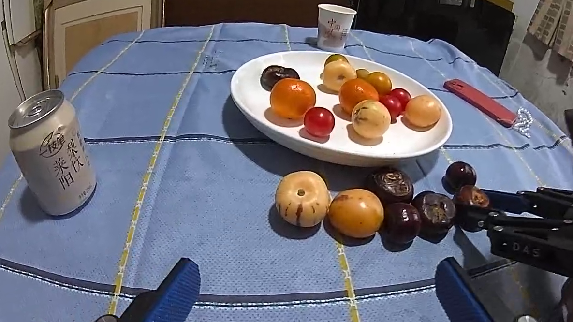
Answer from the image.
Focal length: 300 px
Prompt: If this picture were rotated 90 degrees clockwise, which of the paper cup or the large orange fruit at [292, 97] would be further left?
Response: The large orange fruit

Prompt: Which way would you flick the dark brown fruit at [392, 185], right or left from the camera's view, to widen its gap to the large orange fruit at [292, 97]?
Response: Right

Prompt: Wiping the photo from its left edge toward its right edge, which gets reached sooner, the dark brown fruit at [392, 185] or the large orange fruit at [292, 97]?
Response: The large orange fruit

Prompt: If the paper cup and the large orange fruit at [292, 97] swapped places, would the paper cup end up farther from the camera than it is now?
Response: No

